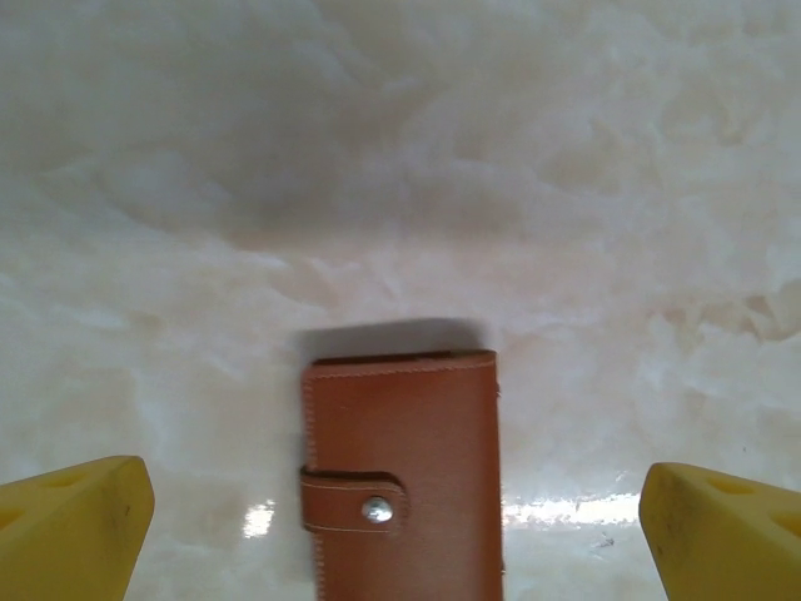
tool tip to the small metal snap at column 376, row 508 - 93 mm.
